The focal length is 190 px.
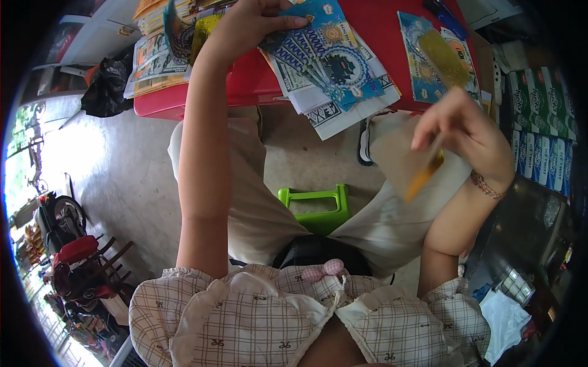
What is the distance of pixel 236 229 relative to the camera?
321mm

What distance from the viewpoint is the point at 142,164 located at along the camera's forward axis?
2.823 ft

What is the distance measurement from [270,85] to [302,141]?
1.688 ft

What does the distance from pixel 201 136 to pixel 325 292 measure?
0.23 m

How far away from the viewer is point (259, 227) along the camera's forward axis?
13.42 inches

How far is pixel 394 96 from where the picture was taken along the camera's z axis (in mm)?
198

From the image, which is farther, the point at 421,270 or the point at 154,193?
the point at 154,193

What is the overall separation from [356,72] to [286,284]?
28.1 centimetres

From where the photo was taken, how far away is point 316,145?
0.72 metres

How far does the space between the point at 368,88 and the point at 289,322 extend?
27.2 centimetres

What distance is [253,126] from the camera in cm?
34.9

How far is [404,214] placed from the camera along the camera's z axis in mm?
317

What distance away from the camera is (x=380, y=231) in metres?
0.35

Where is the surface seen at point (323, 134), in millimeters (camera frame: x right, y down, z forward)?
(33, -67, 222)

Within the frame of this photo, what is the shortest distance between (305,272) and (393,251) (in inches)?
9.03

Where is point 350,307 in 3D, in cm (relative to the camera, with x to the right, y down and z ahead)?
(5.7, 12.5, 16.3)

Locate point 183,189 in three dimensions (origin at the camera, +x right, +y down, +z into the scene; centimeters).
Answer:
(-14.5, 0.0, 21.3)

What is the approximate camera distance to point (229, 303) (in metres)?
0.16

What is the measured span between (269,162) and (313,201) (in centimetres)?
24.9
